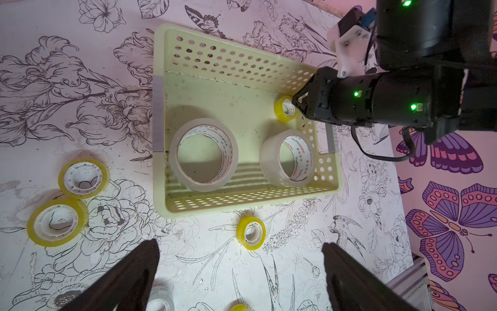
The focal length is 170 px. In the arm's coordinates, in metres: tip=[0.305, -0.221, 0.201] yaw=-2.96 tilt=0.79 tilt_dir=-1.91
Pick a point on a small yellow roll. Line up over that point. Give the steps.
Small yellow roll: pixel (285, 108)
Spot straight below the gripper: (182, 212)
Offset right in the image: about 0.193 m
Offset up in the image: about 0.186 m
Image right, in the arm's axes = (cos(yaw), sin(yaw)) = (cos(-2.96), sin(-2.96)) = (-0.984, -0.181)
Image up, in the arm's axes = (-sin(yaw), cos(yaw)) = (0.181, -0.984)
Move = offset right * image right + offset up * image up = 0.193 * (-0.984, -0.181) + 0.186 * (0.181, -0.984) = (-0.156, -0.218) m
New position = tip + move = (0.305, -0.221) + (-0.156, -0.218) = (0.149, -0.439) m
Distance to move = sqrt((-0.156)^2 + (-0.218)^2) = 0.268 m
Lined up before moving (within 0.02 m)? 0.268 >= 0.02, so no
